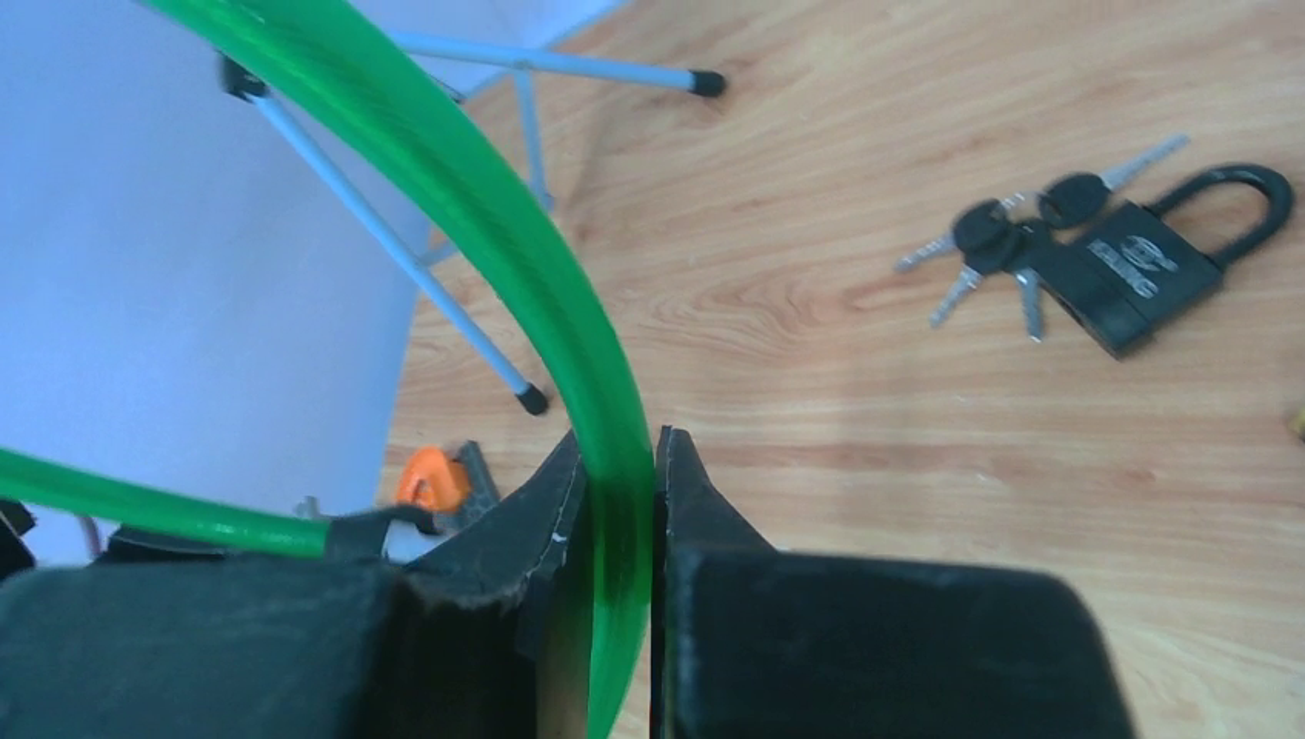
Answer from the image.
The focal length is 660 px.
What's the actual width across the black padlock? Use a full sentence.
The black padlock is approximately 0.044 meters in width.
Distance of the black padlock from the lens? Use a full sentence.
The depth of the black padlock is 0.275 meters.
